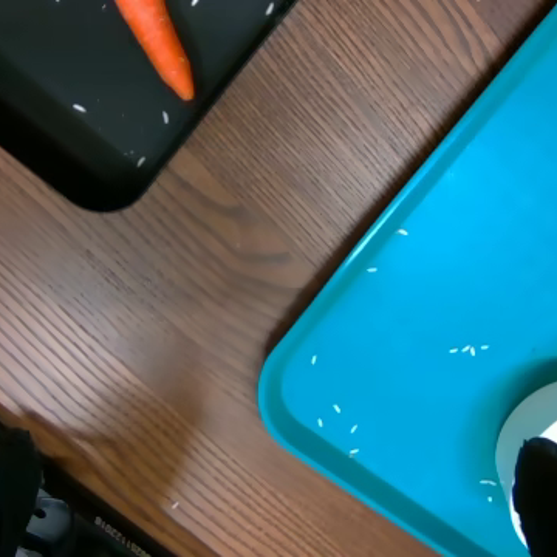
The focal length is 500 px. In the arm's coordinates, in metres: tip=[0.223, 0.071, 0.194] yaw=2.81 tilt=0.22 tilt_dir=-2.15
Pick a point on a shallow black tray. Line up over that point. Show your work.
Shallow black tray: at (31, 78)
Going straight down, the gripper lands at: (258, 253)
Error right in the picture ≈ -0.119 m
Error up in the picture ≈ 0.094 m
Picture right, in the arm's axes = (cos(yaw), sin(yaw)) = (cos(2.81), sin(2.81)) = (-0.946, 0.326)
Picture up, in the arm's axes = (-sin(yaw), cos(yaw)) = (-0.326, -0.946)
Move = error right × picture right + error up × picture up = -0.119 × (-0.946, 0.326) + 0.094 × (-0.326, -0.946) = (0.082, -0.128) m
Goal = tip + move = (0.223, 0.071) + (0.082, -0.128) = (0.305, -0.057) m
Length of the move = √(0.082² + (-0.128)²) = 0.152 m
Lined up before moving (within 0.02 m)? 0.152 ≥ 0.02, so no
